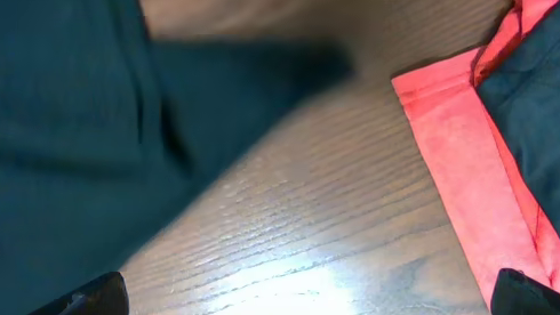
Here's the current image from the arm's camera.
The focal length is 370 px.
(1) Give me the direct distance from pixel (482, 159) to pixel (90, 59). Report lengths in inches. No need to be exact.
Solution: 11 in
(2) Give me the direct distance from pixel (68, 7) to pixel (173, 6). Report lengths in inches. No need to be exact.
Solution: 3 in
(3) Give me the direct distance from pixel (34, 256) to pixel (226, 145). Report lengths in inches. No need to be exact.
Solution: 6 in
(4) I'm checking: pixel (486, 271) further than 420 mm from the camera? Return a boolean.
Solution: False
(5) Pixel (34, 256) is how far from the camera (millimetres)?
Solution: 270 mm
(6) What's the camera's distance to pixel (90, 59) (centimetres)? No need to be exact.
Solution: 26 cm
